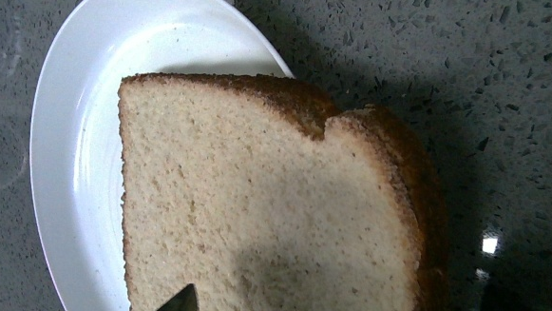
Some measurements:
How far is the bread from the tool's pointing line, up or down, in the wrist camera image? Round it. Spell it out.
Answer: two centimetres up
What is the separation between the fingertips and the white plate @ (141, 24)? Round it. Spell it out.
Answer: thirteen centimetres
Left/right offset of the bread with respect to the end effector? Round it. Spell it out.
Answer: one centimetre left
